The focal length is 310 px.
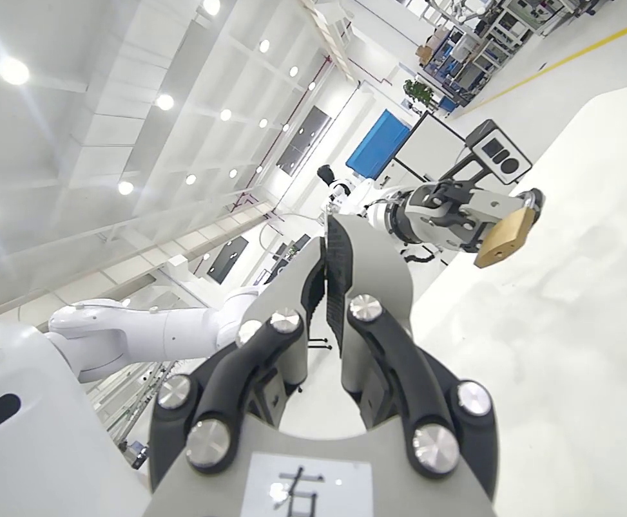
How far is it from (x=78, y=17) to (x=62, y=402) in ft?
10.717

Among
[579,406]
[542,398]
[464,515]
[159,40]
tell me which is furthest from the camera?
[159,40]

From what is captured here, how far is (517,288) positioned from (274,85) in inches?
221.39

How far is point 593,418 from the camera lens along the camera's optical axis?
0.225 meters

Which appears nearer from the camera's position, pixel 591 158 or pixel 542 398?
pixel 542 398

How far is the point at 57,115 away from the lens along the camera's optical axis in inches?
103.49

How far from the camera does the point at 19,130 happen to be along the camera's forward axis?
2442mm

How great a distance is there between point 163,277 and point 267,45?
151.87 inches

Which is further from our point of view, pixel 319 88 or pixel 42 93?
pixel 319 88

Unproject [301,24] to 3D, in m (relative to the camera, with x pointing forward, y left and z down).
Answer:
(4.598, 0.160, -3.713)

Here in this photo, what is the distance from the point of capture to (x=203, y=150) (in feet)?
15.263

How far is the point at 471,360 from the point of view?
40.3 centimetres

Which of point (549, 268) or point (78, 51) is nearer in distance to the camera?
point (549, 268)

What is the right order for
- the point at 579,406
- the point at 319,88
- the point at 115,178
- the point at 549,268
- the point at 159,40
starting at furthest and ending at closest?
the point at 319,88 > the point at 115,178 > the point at 159,40 > the point at 549,268 > the point at 579,406

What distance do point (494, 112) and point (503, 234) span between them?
4418 mm

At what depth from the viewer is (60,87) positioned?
97.06 inches

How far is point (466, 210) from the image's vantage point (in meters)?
0.250

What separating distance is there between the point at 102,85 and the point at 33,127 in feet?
2.357

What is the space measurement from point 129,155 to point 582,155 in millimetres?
4260

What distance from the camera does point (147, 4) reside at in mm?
2495

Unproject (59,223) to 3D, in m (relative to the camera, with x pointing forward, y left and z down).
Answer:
(3.370, 2.903, -0.396)

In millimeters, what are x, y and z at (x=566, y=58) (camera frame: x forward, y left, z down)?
(2663, -2393, -1875)

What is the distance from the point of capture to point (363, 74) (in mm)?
5547
